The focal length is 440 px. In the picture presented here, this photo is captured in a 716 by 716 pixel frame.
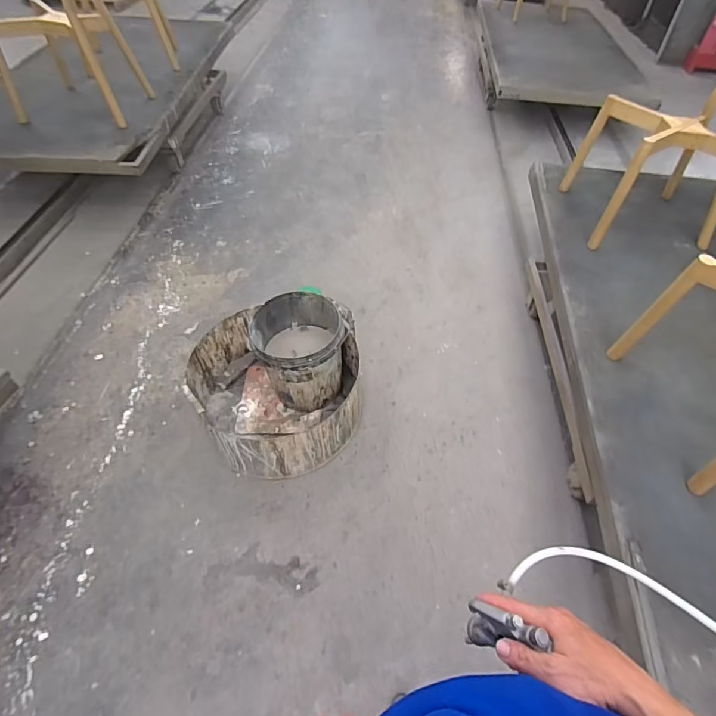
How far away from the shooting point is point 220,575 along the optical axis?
4.578 feet

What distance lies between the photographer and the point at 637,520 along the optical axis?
1.046m

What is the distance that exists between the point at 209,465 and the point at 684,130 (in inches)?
79.73

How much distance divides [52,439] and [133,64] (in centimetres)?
183.1

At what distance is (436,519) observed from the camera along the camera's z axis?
1.458 metres

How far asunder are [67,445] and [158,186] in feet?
5.083

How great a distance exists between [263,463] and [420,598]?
0.629m

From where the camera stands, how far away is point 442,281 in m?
2.098

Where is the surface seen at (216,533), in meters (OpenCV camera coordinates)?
(-0.429, 0.539, 1.474)

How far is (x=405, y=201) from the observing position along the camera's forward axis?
2525 mm

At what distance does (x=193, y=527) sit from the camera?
1.492 metres

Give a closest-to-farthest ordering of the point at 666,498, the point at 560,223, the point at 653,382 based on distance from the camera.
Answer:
the point at 666,498 < the point at 653,382 < the point at 560,223

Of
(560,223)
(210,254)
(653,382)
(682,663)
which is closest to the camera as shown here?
(682,663)

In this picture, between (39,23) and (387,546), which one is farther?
(39,23)

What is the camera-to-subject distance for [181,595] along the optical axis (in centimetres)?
136.8

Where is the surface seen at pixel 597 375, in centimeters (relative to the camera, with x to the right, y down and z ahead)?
(71.2, 4.9, 125.3)

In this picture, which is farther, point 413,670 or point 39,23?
point 39,23

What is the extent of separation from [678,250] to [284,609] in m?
1.853

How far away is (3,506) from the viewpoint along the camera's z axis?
5.059 feet

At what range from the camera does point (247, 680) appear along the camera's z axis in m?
1.250

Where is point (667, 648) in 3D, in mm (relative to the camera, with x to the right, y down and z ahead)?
(639, 591, 897)

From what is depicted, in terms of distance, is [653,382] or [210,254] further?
[210,254]

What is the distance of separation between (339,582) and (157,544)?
1.886 feet
